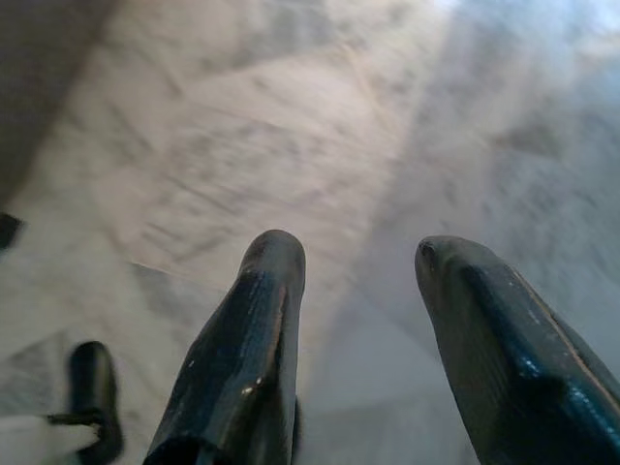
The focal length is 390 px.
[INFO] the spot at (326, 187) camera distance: 702 mm
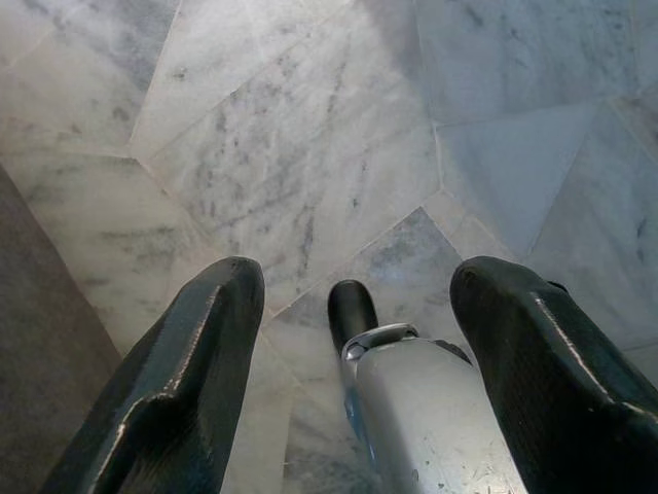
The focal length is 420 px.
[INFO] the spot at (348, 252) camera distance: 647 mm
